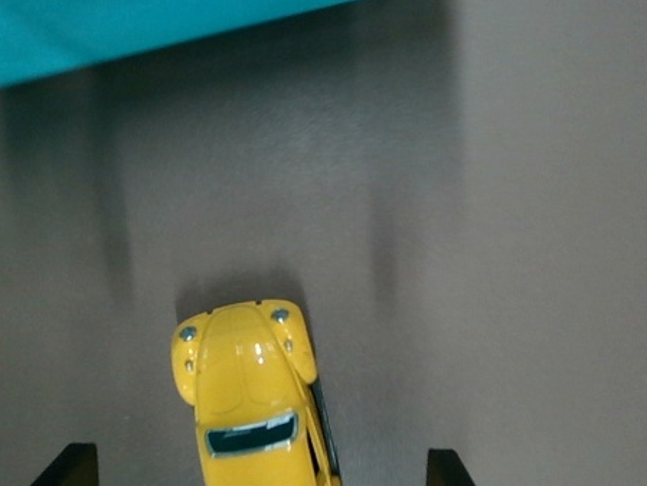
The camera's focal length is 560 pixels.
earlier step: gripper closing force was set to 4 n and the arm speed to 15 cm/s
How far is the spot at (x=46, y=59) to the car located at (x=261, y=456)? I need it in centimetres. Format: JSON
=> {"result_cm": 13.6}
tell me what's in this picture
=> a shiny yellow toy car sits on a plain grey surface, with something teal at the top and two dark gripper tips at the bottom edge.
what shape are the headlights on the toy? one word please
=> round
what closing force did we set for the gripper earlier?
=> the closing force was set to 4 n.
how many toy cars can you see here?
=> there's one toy car.
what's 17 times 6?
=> it's 102
In this image, is the spot at (x=460, y=0) over 10 centimeters away from the camera? Format: JSON
=> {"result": true}
What distance is the car located at (x=261, y=456) from the camera at? I need it in centimetres. Format: JSON
=> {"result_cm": 17.0}
please estimate depth for the spot at (x=340, y=166)
I need it in centimetres. Format: JSON
=> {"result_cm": 19.4}
